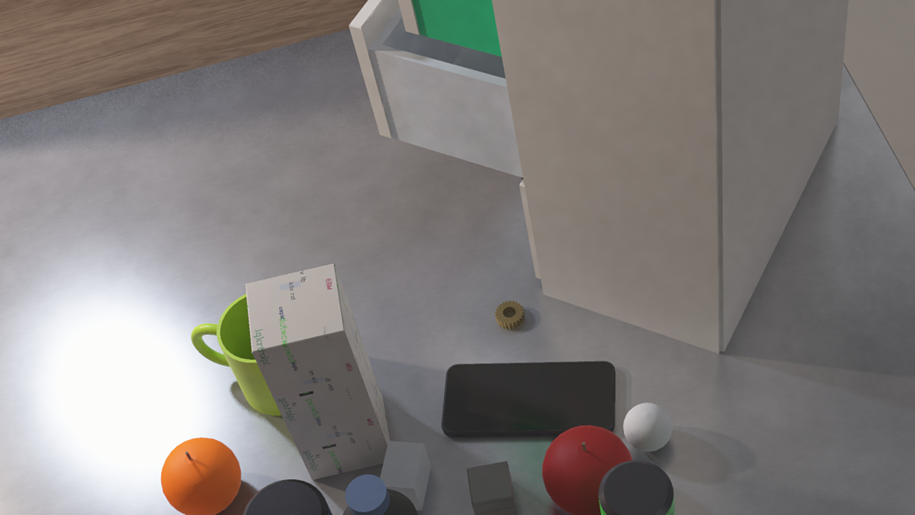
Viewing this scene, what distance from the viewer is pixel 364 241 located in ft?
4.47

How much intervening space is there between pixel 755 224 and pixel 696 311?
0.287ft

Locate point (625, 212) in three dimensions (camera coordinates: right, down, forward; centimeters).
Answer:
(13.4, -3.6, 113.2)

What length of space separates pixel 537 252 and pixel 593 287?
2.25 inches

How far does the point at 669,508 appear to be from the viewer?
3.277 ft

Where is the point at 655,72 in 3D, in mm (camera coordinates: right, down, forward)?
(137, -128, 989)

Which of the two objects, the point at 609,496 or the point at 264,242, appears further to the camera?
the point at 264,242

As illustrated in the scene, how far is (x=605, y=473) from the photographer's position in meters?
1.10

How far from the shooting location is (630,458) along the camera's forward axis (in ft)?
3.69

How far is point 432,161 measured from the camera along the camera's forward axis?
141.2cm

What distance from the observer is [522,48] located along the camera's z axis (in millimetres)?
1039

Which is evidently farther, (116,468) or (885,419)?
(116,468)

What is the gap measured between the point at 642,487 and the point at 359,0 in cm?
71.7

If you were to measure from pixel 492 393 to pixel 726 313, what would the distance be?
0.688 ft

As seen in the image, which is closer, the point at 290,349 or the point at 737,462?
the point at 290,349

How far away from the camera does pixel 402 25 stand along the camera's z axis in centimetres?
117.4

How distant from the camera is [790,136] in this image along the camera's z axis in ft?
3.95
